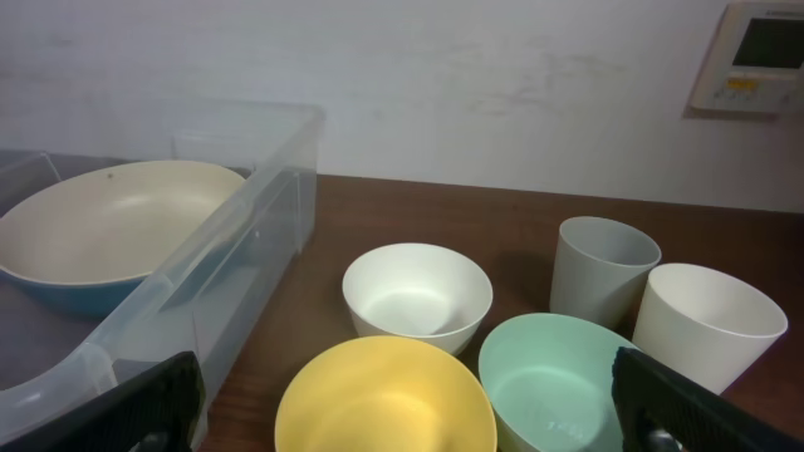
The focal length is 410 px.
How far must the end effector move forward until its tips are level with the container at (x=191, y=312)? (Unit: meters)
Around 0.104 meters forward.
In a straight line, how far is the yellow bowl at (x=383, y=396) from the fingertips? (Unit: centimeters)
The gap is 20.2 centimeters.
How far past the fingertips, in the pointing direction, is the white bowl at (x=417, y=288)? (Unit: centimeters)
Around 25.0 centimeters forward.
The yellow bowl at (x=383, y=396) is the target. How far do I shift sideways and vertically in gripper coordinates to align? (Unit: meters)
Shift 0.011 meters to the left and 0.152 meters down.
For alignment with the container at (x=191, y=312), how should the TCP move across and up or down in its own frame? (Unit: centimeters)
The sideways and vertical offset from the gripper's axis to the container at (x=191, y=312) is 11.1 centimeters to the left and 6.1 centimeters down.
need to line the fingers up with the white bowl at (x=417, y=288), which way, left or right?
Should be right.
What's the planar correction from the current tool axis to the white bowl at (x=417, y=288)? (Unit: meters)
The sideways and vertical offset from the gripper's axis to the white bowl at (x=417, y=288) is 0.016 meters to the right and 0.141 meters down.
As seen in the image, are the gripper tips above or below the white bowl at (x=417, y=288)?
The gripper tips appear below the white bowl at (x=417, y=288) in the image.
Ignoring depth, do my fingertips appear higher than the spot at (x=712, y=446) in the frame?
Yes.
